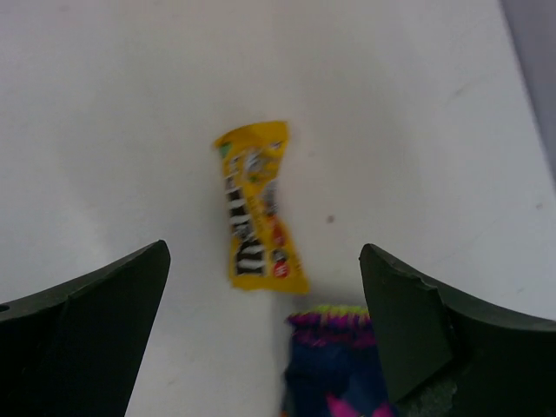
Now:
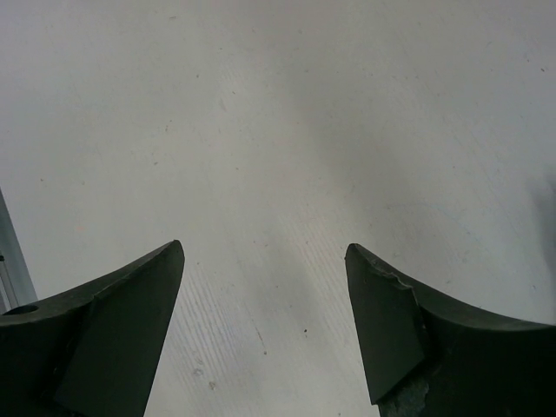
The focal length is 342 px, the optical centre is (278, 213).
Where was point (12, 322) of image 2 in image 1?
on the gripper
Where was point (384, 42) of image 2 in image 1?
[132, 97]
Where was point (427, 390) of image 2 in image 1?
on the gripper
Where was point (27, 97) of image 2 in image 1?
out of view
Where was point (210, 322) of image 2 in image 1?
out of view
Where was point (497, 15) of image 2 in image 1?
[274, 79]
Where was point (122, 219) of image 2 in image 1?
out of view
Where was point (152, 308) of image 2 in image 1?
on the gripper
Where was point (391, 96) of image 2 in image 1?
[131, 171]
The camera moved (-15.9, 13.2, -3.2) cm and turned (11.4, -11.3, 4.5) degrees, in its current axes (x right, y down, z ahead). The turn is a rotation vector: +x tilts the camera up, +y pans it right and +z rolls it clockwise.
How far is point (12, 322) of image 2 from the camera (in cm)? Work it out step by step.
Match in image 1: it moves with the camera, so can't triangulate
Estimated depth ≈ 6.0 cm
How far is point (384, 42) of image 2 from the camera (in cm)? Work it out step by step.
Match in image 1: (132, 97)
Lens distortion: small
With the camera's turn undone = (132, 97) rotated by (-11.4, 11.3, -4.5) degrees = (206, 182)
Parallax in x = 206 - 384 = -178 px
Pixels from centre = 206 - 278 = -72 px
Depth = (focal length * move right - pixels from centre * move ahead) / parallax = (342 * (-15.9) - (-72) * (-3.2)) / (-178) = (-5437.8 - 230.4) / (-178) = -5668.2 / (-178) = 31.8 cm
